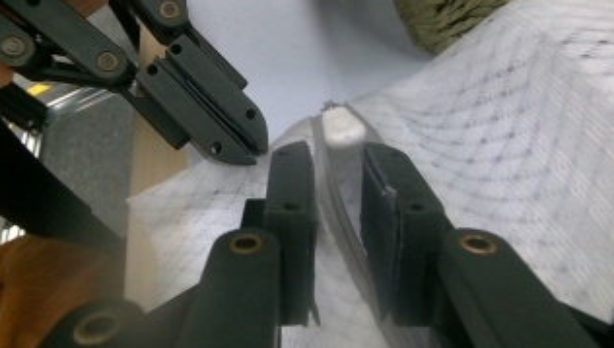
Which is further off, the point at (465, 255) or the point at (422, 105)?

The point at (422, 105).

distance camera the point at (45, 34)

4.1 inches.

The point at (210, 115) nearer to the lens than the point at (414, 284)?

No.

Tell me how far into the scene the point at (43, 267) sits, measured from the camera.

12.2 inches.

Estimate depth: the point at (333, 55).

6.4 inches.

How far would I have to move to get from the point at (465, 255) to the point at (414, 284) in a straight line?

0.5 inches.

